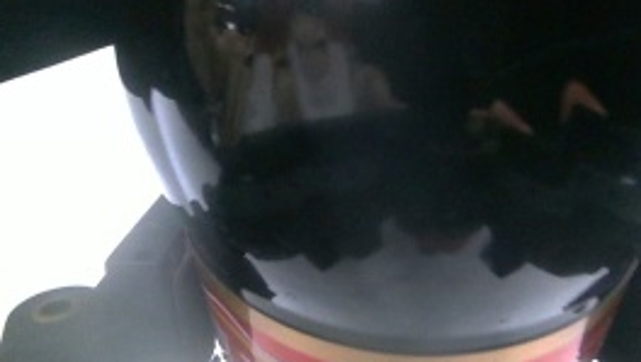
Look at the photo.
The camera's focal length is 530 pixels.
true distance the surface at (100, 127) to the bottle at pixel (438, 122) (cm) = 34.2
nearer the camera, the surface at (3, 103) or the bottle at pixel (438, 122) = bottle at pixel (438, 122)
the surface at (25, 129) depth value (cm) = 35.0
the surface at (100, 127) distance from viewpoint (cm) = 34.6
z offset the surface at (47, 117) from the surface at (64, 258) (cm) = 11.2
depth of the surface at (52, 66) (cm) = 43.0
